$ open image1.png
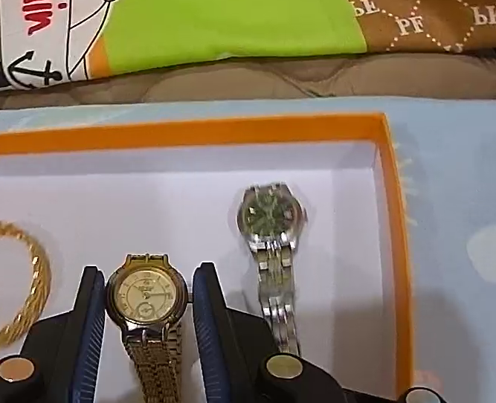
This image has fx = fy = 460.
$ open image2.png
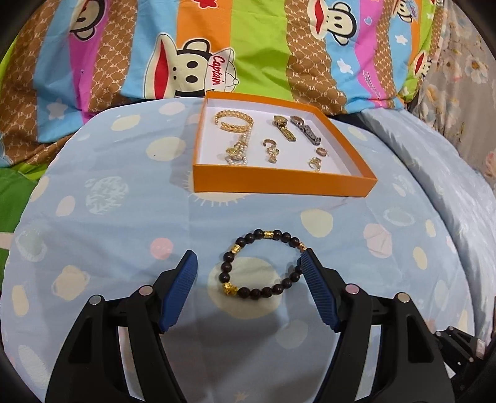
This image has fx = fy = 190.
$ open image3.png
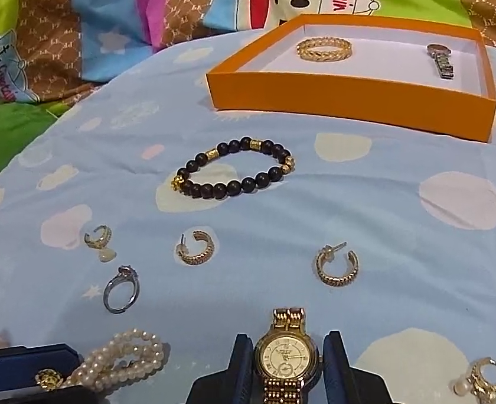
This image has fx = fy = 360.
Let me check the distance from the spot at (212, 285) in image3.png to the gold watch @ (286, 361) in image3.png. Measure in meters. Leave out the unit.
0.06
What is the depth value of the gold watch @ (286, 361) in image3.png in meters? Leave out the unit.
0.11
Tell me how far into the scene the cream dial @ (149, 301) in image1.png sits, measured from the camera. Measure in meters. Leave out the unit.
0.11
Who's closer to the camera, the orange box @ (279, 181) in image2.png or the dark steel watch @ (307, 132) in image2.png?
orange box
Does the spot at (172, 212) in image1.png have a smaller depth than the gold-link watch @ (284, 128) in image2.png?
yes
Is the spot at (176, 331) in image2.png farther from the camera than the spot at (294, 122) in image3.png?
no
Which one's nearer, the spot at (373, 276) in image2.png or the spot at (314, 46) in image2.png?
spot at (373, 276) in image2.png
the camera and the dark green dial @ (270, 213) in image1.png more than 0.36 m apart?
no
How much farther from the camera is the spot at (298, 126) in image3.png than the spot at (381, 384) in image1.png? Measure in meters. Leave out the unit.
0.11
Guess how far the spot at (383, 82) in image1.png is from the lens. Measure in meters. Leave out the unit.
0.26
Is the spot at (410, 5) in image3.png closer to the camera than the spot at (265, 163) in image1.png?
no
